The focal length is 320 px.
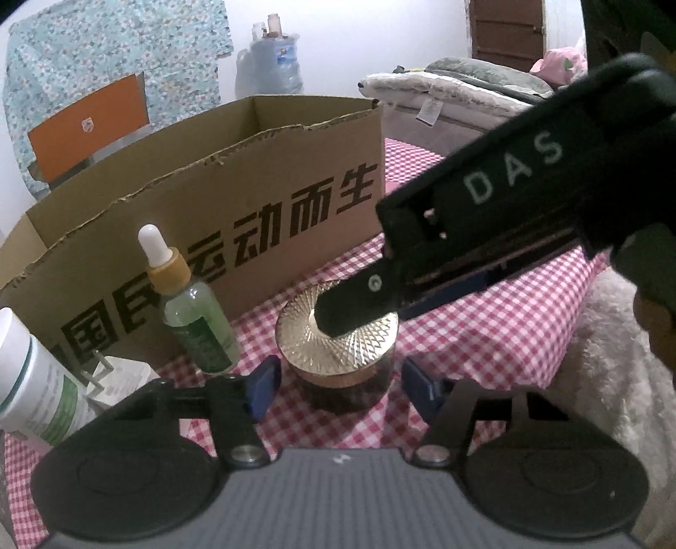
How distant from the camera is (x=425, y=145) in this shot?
0.709 metres

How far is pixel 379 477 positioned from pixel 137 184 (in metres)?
0.376

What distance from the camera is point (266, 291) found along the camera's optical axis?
22.1 cm

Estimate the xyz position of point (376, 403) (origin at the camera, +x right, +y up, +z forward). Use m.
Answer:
(0.019, -0.061, 0.160)

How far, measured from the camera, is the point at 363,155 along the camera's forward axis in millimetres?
208

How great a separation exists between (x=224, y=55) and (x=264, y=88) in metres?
0.345

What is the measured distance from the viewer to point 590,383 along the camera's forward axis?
0.600ft

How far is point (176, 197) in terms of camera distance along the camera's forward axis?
0.142m

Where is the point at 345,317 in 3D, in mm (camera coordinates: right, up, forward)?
(2, -10, 108)

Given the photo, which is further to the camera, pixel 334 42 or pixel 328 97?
pixel 334 42

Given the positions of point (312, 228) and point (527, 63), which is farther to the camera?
point (527, 63)

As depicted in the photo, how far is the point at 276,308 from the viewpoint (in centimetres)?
22.1

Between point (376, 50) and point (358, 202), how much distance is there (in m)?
2.375

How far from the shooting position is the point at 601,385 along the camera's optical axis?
0.173 meters

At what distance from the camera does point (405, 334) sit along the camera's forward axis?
0.190 meters

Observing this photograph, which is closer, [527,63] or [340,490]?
[340,490]

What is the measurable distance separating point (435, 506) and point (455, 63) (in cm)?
102.7

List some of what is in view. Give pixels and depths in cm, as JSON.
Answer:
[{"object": "green dropper bottle", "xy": [192, 313], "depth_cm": 15.1}]
